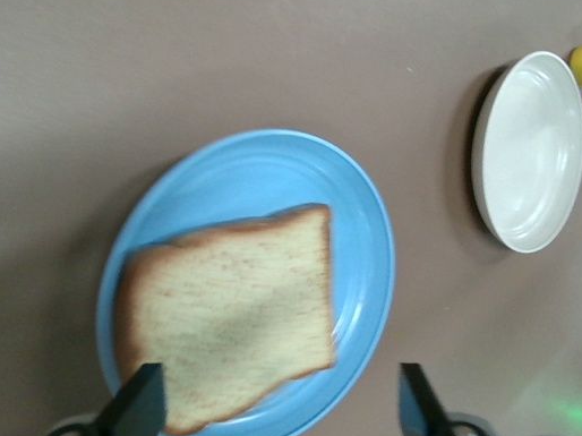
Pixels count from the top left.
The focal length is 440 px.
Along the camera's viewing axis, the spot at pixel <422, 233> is 37.8 cm out.
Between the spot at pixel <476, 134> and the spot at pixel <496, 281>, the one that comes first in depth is the spot at pixel <476, 134>.
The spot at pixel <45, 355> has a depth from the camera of 22.7 cm.
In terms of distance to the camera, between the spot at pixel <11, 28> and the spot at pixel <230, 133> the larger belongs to the spot at pixel <230, 133>.
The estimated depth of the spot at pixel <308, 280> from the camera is 28.1 cm.
